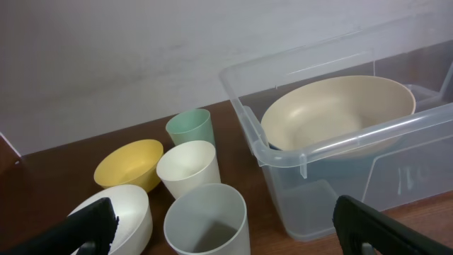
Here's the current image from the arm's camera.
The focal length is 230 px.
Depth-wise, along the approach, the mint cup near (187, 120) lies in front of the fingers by 11.6 inches.
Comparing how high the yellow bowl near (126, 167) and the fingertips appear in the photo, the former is higher.
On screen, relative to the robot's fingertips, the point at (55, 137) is higher.
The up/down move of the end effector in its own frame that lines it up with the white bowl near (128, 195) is 6.2 inches down.
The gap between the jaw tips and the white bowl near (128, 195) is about 10.9 inches.
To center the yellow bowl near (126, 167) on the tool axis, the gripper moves 7.5 inches to the left and 7.2 inches down.
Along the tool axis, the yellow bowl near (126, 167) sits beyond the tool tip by 11.1 inches.
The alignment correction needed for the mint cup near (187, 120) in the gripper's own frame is 2.7 inches to the left and 3.7 inches down.
